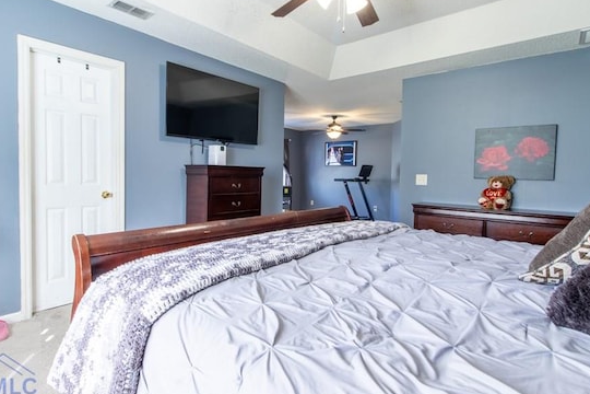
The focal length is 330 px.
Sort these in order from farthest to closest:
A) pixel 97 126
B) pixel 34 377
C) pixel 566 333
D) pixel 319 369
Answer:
pixel 97 126
pixel 34 377
pixel 566 333
pixel 319 369

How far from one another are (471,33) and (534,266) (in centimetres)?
273

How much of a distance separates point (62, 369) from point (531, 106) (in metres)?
4.21

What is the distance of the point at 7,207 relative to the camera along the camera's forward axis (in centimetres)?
237

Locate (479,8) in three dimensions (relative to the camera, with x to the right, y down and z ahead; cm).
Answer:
(173, -177, 305)

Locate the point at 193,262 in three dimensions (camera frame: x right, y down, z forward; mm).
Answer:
(-372, 238, 1210)

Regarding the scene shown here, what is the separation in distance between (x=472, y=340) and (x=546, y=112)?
11.4 ft

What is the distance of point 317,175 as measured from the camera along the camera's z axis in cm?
878

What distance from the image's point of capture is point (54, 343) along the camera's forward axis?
2140 mm

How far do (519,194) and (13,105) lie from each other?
181 inches

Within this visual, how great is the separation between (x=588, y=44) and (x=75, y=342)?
14.3 ft

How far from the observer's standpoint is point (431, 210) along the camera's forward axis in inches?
145

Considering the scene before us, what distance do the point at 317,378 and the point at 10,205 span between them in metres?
2.75

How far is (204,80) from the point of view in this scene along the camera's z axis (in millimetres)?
3446

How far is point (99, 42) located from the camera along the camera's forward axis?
9.02ft

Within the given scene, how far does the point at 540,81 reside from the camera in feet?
10.9

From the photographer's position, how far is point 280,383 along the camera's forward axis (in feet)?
2.18

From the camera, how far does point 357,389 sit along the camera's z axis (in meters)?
0.63

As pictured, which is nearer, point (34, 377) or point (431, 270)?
point (431, 270)

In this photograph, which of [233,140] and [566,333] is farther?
[233,140]

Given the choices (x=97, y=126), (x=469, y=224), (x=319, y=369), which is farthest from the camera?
(x=469, y=224)

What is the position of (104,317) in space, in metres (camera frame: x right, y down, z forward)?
(-0.60, 0.38, 1.04)

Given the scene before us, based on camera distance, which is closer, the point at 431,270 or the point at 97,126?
the point at 431,270
